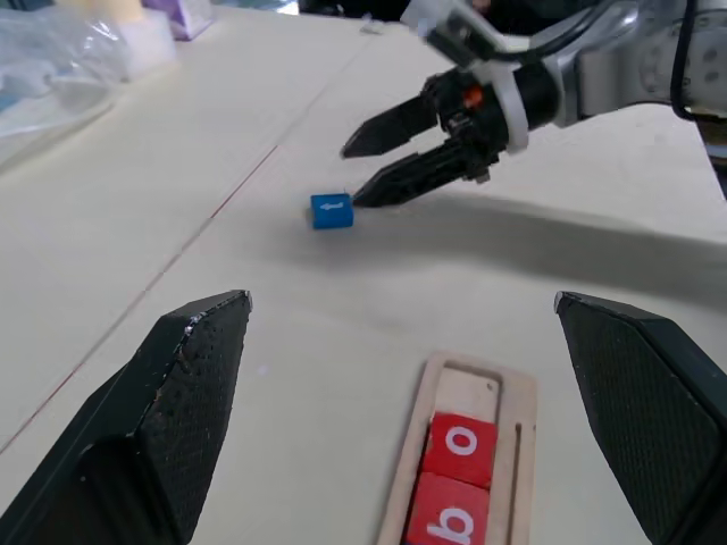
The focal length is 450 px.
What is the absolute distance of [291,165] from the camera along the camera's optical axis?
0.38 metres

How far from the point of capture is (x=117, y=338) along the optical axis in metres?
0.25

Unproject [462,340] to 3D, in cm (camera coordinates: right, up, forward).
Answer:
(5.7, -3.8, 25.8)

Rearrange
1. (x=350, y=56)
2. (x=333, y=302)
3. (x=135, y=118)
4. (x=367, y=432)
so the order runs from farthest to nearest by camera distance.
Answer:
(x=350, y=56)
(x=135, y=118)
(x=333, y=302)
(x=367, y=432)

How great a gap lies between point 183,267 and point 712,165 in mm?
454

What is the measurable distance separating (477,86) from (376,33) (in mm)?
431

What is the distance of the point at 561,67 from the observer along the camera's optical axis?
26.4 centimetres

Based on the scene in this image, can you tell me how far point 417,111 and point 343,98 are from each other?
19.7cm

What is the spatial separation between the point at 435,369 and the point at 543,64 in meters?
0.19

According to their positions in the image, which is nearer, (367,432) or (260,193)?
(367,432)

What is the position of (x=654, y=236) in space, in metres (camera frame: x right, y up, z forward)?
(0.214, 0.028, 0.326)

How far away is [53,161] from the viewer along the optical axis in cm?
39.3

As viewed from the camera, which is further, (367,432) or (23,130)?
(23,130)

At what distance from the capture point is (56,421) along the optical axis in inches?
8.47

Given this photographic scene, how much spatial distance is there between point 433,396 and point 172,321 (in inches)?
7.06

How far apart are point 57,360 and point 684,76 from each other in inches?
14.81

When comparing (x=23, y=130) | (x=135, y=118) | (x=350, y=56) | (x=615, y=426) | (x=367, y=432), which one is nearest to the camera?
(x=615, y=426)

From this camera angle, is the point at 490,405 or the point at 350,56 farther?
the point at 350,56

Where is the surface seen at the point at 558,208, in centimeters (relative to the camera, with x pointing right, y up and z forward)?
(15.1, 5.1, 34.4)

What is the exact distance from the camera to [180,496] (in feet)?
0.22

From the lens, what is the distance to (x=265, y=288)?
284 millimetres

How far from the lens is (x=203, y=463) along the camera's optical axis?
0.07 m

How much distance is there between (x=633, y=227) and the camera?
33.2 centimetres
